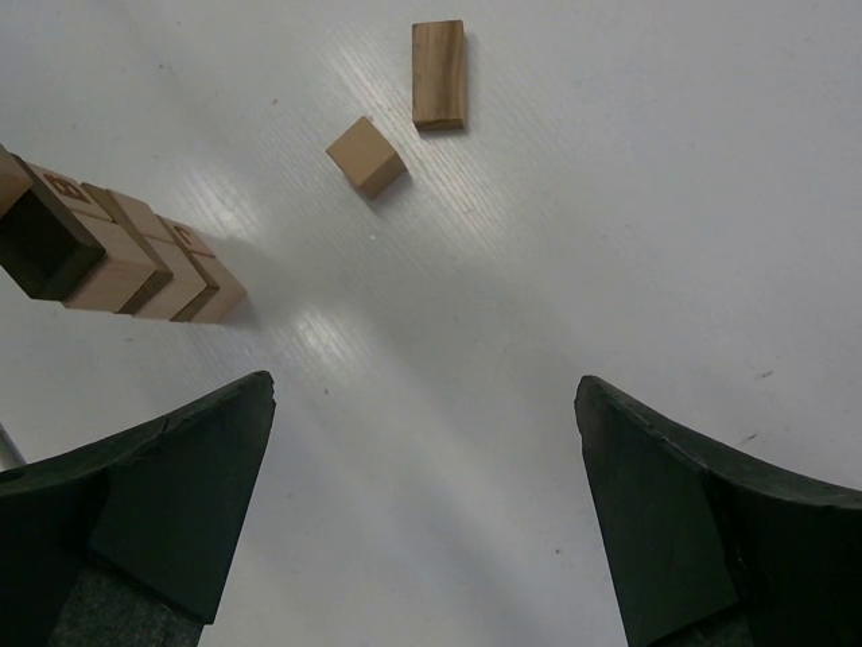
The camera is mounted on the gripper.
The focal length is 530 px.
> Suppose someone at the camera is told the longer block seen at (438, 41) is rightward of the dark brown block seen at (49, 252). Were they told the truth?
yes
> In the camera image, which way should you not move to go from the small cube seen at (372, 165) toward the dark brown block seen at (49, 252), left or right?
right
> Treating the picture as a map oriented with north at the top, which is further south: the longer block seen at (438, 41) or the small cube seen at (372, 165)?
the small cube
> A curtain is raised over the photo from its bottom edge. Which of the longer block seen at (438, 41) or the dark brown block seen at (49, 252) gets covered first?
the dark brown block
> Imagine walking toward the camera from a point far beyond both objects along its line of sight. Which would you reach first, the longer block seen at (438, 41) or the dark brown block seen at (49, 252)?
the longer block
